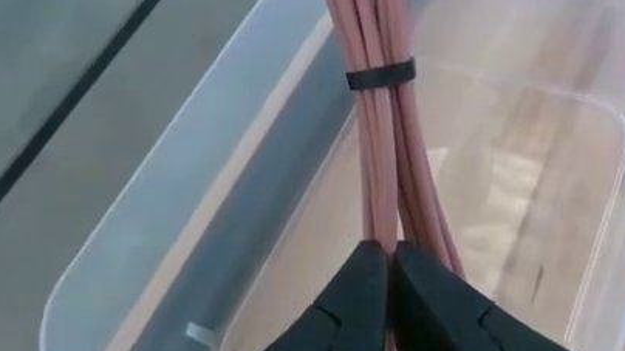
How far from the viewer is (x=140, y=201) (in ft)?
0.515

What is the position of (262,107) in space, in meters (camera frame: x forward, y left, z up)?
(0.195, 0.019, 0.026)

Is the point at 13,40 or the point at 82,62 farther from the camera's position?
the point at 13,40

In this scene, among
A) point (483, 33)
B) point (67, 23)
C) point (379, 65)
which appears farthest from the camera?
point (67, 23)

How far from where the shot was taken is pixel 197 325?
19.2cm

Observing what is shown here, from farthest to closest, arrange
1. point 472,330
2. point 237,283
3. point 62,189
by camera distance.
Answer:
point 62,189 > point 237,283 > point 472,330

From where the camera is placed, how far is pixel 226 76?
17.5 cm

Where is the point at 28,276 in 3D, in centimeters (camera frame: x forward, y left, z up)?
(140.8, 77.3, -27.5)

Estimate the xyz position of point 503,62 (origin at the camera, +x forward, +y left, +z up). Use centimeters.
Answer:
(22.9, -9.0, 5.3)

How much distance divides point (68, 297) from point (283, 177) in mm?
97

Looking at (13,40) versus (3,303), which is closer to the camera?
(3,303)

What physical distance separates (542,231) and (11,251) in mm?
1610

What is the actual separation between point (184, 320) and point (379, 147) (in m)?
0.117

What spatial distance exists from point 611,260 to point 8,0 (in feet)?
8.452

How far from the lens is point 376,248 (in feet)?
0.330

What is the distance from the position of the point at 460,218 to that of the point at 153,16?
1.844 m

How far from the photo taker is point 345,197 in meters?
0.218

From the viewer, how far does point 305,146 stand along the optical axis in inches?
8.69

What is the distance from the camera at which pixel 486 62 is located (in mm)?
232

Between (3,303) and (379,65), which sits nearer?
(379,65)

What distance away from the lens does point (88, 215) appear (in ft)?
4.750

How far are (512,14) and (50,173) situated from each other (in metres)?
1.620

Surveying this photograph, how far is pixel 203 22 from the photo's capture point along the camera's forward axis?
67.94 inches
